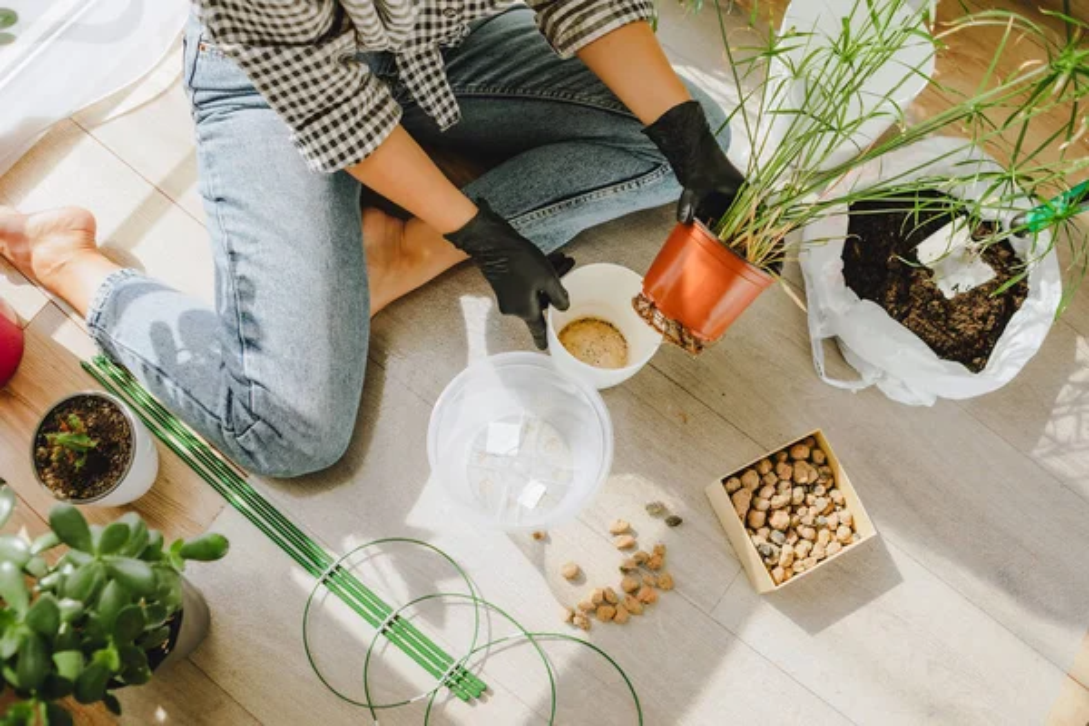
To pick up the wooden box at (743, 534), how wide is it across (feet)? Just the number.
0.6
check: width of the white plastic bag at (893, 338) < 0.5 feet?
No
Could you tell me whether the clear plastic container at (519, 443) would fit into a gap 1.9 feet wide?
Yes
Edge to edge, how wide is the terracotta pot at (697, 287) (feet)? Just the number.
0.4
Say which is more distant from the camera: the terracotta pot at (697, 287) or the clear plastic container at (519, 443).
clear plastic container
